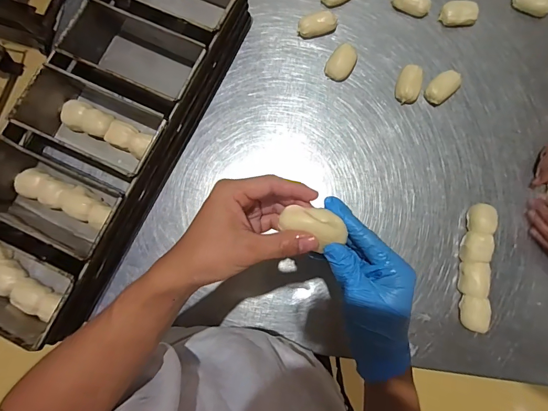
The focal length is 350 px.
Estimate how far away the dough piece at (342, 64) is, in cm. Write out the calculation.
Edge pixels: (351, 45), (331, 80)
Real span ≈ 6.8 cm
Span in pixels = sqrt((351 - 331)^2 + (80 - 45)^2) = 40 px
Distance from the camera = focal length * real span / span in pixels = 350 * 6.8 / 40 = 59.5 cm
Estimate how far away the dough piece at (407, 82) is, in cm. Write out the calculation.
Edge pixels: (415, 64), (403, 104)
Real span ≈ 7.0 cm
Span in pixels = sqrt((415 - 403)^2 + (104 - 64)^2) = 42 px
Distance from the camera = focal length * real span / span in pixels = 350 * 7.0 / 42 = 58.3 cm
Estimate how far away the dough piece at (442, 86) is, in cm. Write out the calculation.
Edge pixels: (427, 101), (458, 73)
Real span ≈ 7.2 cm
Span in pixels = sqrt((458 - 427)^2 + (101 - 73)^2) = 42 px
Distance from the camera = focal length * real span / span in pixels = 350 * 7.2 / 42 = 60.0 cm
